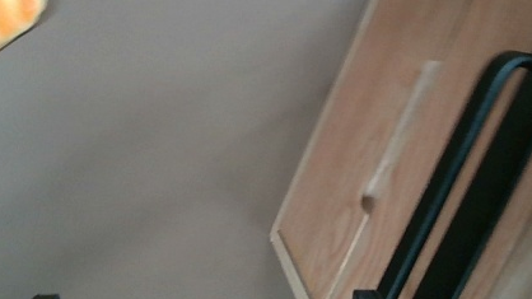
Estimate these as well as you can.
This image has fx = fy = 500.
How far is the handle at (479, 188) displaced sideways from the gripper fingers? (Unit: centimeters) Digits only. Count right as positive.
14.1
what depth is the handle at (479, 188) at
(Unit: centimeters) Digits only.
26.4
